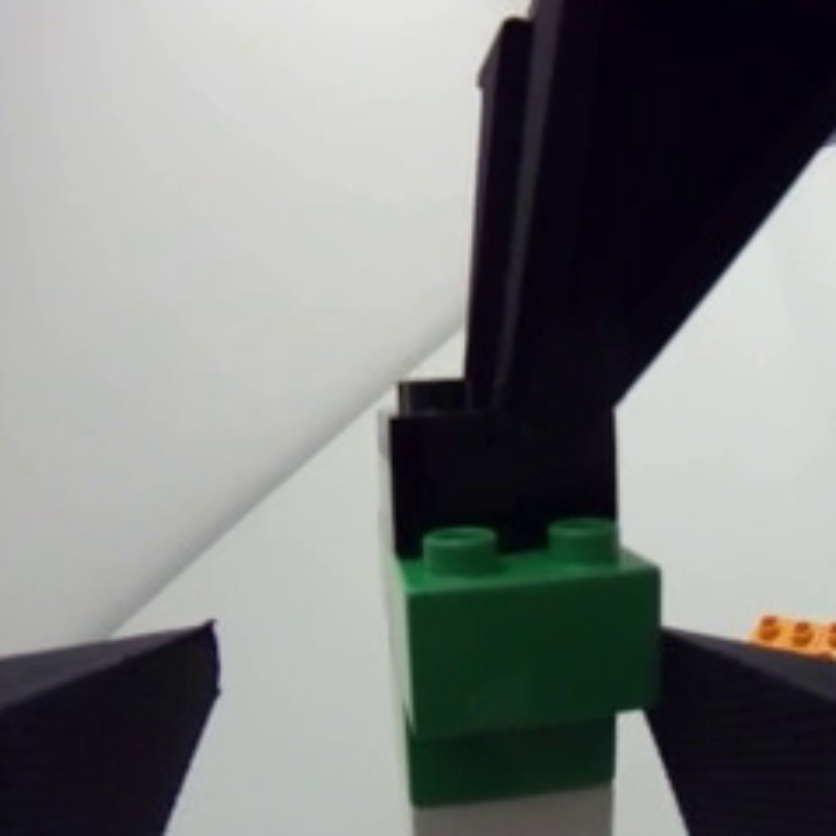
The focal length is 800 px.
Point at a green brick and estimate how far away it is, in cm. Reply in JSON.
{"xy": [522, 631], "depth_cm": 9.1}
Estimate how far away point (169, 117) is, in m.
0.669
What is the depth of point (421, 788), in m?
0.102
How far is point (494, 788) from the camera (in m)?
0.102
